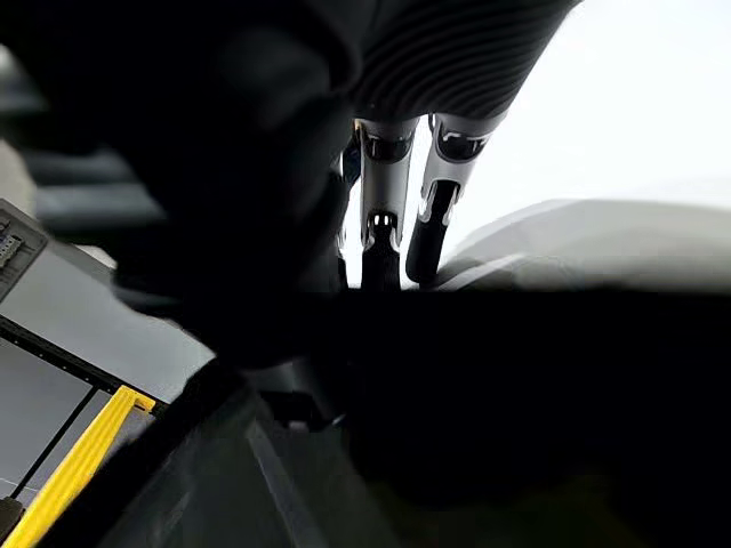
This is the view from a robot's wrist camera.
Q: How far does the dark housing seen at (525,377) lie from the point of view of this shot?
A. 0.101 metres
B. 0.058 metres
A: A
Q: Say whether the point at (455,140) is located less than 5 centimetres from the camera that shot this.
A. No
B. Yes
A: A
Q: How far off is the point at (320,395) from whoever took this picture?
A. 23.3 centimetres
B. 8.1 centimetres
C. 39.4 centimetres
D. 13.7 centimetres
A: B
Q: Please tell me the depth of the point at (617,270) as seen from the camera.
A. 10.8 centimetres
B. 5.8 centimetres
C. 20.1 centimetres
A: A
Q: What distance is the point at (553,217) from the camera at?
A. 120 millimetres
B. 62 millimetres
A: A
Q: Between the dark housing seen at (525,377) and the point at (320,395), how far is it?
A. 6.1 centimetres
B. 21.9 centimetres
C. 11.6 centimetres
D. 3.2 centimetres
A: A
